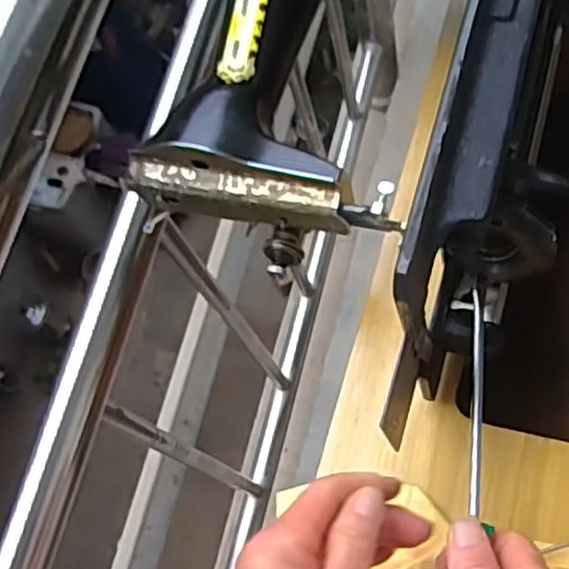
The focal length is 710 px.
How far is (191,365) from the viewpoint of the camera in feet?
3.300

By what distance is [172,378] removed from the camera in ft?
3.282

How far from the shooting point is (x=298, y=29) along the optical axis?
1.616ft

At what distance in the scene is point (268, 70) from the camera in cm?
47.2

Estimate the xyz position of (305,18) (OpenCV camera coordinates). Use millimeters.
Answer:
(19, -172, 499)

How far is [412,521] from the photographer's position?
13.91 inches

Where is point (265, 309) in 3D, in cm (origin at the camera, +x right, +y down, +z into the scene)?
(-2.3, 4.6, 117.5)

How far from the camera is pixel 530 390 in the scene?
0.655m

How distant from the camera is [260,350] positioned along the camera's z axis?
850 millimetres

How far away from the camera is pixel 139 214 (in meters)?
0.564

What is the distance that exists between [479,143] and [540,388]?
0.390 m

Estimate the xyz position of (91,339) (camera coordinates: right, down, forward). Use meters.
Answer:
(-0.131, 0.043, 0.537)

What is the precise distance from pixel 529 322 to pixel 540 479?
0.959 feet

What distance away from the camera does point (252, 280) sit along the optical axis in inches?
45.68
